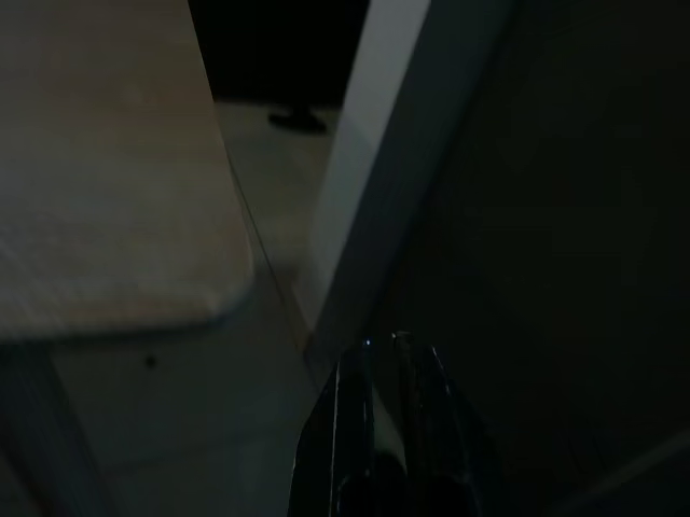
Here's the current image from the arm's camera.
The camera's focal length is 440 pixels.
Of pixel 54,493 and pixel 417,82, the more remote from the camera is pixel 417,82.
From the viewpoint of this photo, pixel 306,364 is 96.9cm away.
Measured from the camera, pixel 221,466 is 78.4cm away.
